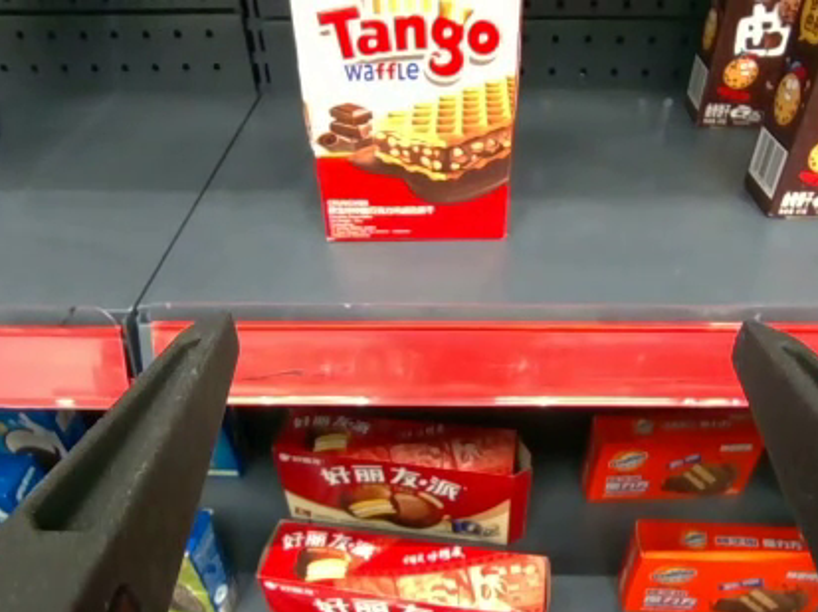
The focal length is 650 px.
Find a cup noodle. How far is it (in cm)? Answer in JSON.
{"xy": [428, 478], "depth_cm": 60.7}
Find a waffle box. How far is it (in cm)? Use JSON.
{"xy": [375, 595], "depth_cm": 51.4}
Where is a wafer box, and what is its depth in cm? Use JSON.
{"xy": [706, 571], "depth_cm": 55.1}
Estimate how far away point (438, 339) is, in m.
0.296
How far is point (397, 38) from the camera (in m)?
0.278
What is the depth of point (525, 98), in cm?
48.6
